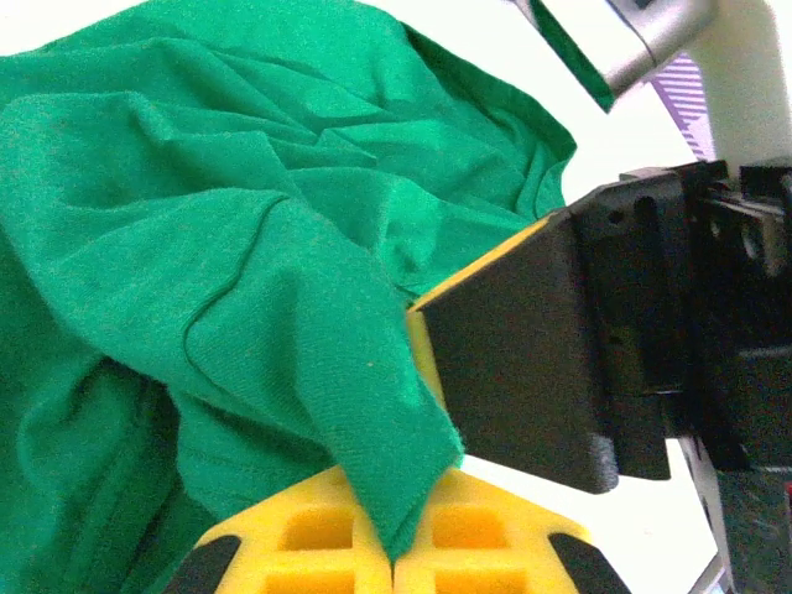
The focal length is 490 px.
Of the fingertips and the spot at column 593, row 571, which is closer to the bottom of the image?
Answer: The spot at column 593, row 571.
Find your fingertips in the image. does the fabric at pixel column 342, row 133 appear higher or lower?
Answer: Higher.
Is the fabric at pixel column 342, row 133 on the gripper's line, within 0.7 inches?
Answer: no
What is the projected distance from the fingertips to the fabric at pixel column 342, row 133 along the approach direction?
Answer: Roughly 19.5 centimetres.
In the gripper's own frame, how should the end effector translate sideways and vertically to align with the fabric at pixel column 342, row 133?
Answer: 2.4 centimetres left, then 3.9 centimetres up.
